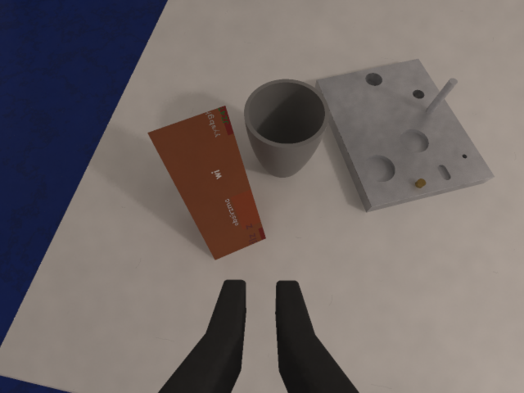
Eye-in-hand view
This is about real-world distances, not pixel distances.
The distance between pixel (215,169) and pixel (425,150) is 26.1 centimeters.
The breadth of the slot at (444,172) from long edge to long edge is 1.0 centimeters.
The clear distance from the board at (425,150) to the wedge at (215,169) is 12.1 centimeters.
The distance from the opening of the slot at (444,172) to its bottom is 0.4 centimeters.
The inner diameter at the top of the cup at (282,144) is 7.4 centimeters.
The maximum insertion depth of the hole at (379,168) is 0.6 centimeters.
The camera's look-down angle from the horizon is 67°.
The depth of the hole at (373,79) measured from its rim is 1.5 centimeters.
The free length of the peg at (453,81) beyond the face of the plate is 5.0 centimeters.
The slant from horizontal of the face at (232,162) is 62°.
